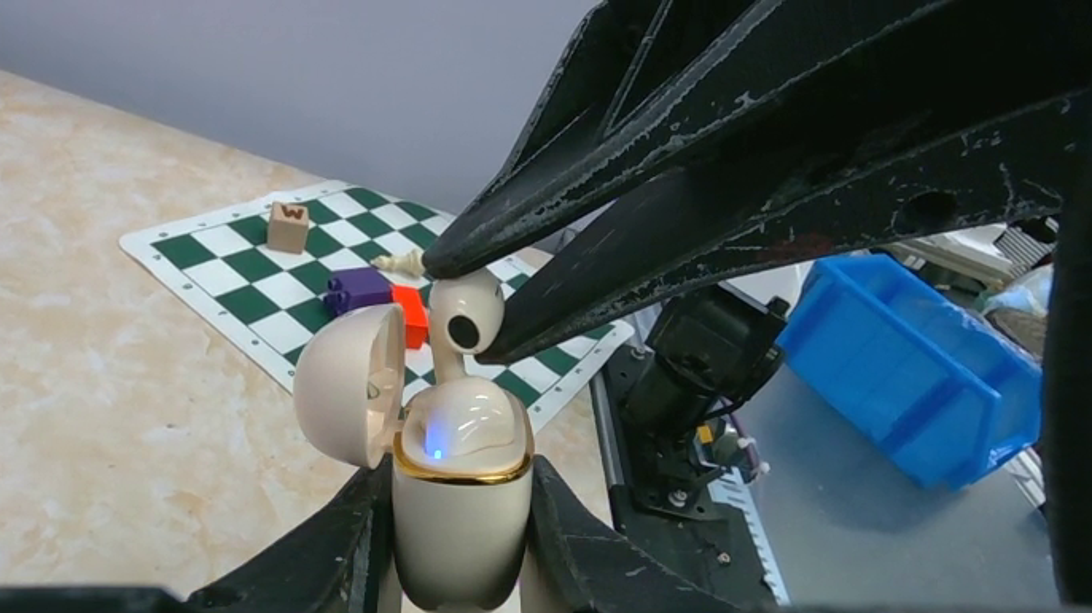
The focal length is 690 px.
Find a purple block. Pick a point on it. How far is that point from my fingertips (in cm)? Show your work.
Where the fingertips would meet: at (458, 471), depth ≈ 14.9 cm
Purple block: at (360, 287), depth ≈ 53.6 cm
Ahead = object depth - fingertip depth = 53.6 - 14.9 = 38.7 cm
Right of the fingertips ≈ -7.6 cm
Down from the fingertips ≈ -9.3 cm
Distance = √(ahead² + right² + down²) = √(38.7² + (-7.6)² + (-9.3)²) = 40.5 cm
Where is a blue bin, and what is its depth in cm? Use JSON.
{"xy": [917, 373], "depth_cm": 63.7}
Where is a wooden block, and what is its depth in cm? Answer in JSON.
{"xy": [290, 222], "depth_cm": 57.4}
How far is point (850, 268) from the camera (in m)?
0.740
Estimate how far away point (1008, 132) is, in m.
0.104
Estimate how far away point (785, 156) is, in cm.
11.7
